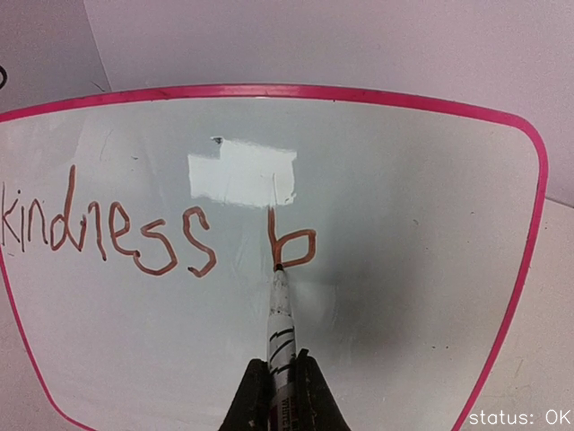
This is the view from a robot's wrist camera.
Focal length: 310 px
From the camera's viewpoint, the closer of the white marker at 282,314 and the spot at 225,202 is the white marker at 282,314.
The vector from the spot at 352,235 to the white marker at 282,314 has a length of five centimetres.
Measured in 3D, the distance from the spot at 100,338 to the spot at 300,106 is eighteen centimetres.
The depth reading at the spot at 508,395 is twenty-two centimetres.
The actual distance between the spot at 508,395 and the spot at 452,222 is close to twenty-six centimetres.
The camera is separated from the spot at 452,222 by thirteen centimetres.
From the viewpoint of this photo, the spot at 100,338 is seventeen centimetres away.
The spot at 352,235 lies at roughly thirteen centimetres from the camera.
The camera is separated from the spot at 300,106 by twelve centimetres.
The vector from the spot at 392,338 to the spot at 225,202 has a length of eleven centimetres.
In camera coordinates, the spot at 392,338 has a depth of fourteen centimetres.
